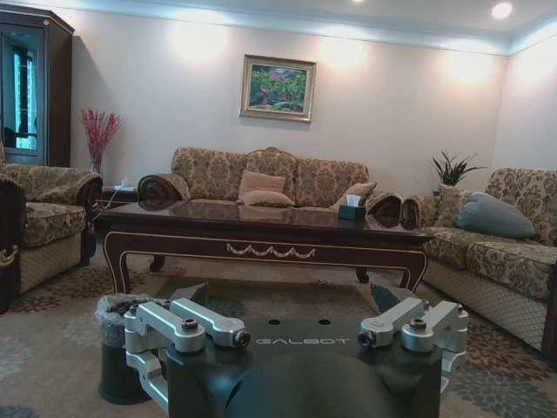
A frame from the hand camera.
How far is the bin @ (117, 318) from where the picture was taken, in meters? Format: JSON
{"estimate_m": 1.065}
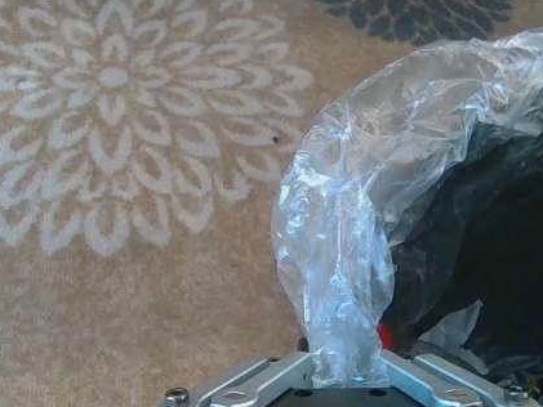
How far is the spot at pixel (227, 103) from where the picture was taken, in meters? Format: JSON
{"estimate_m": 0.596}
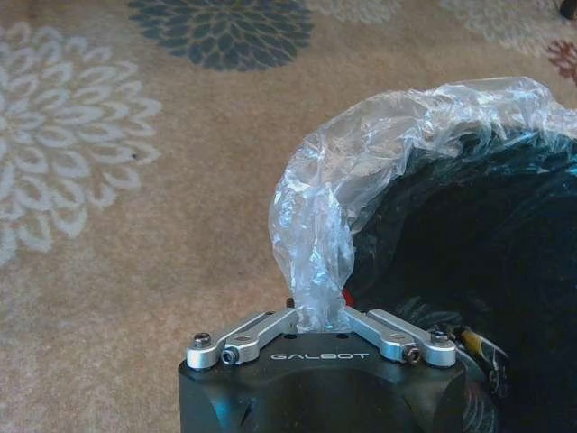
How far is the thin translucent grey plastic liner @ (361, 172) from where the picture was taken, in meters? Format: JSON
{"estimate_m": 0.158}
